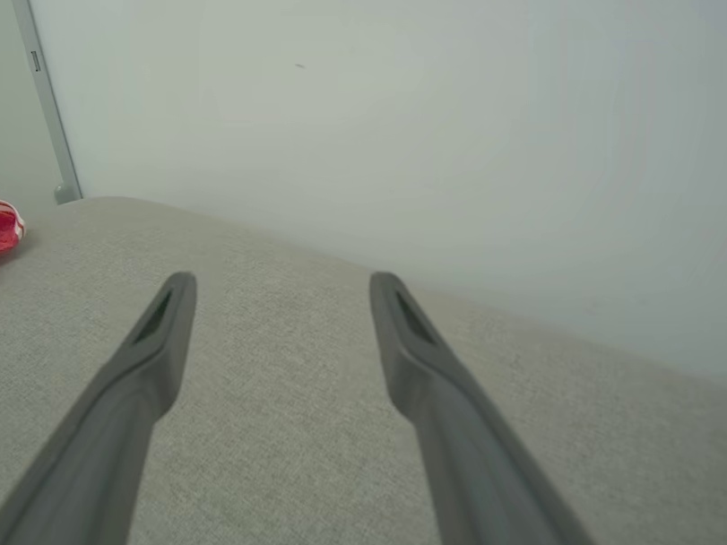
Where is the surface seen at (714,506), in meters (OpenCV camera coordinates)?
(0.178, 0.119, 0.252)

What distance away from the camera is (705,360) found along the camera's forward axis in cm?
48.8

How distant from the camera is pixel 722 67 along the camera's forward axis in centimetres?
38.2

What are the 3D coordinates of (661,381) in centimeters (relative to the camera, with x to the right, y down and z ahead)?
(20.7, 7.6, 34.7)

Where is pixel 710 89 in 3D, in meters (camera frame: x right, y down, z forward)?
(0.278, -0.148, 0.392)

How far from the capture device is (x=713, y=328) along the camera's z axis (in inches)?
18.56

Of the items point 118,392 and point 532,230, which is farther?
point 532,230

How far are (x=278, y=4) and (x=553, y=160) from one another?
358 millimetres

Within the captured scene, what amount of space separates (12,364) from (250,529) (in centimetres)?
21.0

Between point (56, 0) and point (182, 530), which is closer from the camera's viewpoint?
point (182, 530)

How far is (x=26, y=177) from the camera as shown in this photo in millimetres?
776

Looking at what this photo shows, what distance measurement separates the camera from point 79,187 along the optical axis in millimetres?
884

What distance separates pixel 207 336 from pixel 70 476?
0.888ft

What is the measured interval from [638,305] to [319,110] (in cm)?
40.7

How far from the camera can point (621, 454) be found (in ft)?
0.898

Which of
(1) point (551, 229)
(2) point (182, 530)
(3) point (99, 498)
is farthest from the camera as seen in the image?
(1) point (551, 229)

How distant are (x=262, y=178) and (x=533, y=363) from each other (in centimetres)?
44.7

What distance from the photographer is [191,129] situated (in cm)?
65.2

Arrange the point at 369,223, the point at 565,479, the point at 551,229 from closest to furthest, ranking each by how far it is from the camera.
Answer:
the point at 565,479 → the point at 551,229 → the point at 369,223

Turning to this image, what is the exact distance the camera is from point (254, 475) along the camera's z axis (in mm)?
228

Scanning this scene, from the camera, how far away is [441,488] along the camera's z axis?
7.3 cm

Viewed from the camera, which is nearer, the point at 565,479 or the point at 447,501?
the point at 447,501

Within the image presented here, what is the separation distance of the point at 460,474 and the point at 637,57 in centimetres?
44.8
